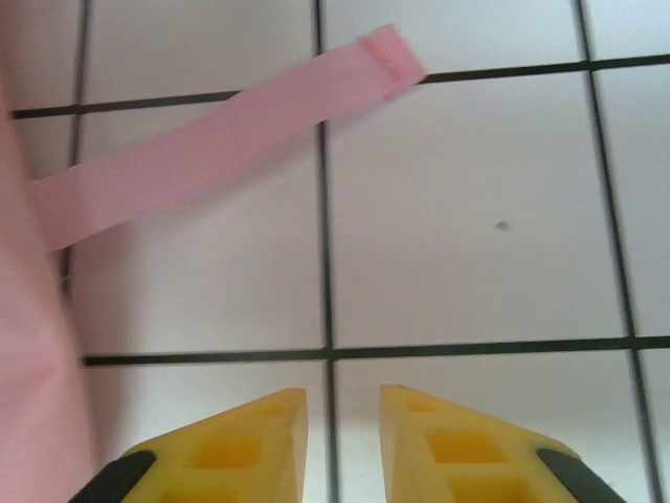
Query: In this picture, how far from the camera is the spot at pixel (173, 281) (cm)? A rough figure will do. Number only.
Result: 15
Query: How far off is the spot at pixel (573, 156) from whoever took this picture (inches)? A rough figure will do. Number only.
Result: 6
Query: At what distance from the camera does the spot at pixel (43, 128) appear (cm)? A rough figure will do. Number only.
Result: 17
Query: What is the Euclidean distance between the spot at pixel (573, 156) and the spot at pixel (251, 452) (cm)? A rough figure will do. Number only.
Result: 14
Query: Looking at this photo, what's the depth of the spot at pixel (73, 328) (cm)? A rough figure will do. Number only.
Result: 15
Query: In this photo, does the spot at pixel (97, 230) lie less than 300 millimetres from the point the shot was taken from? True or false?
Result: true
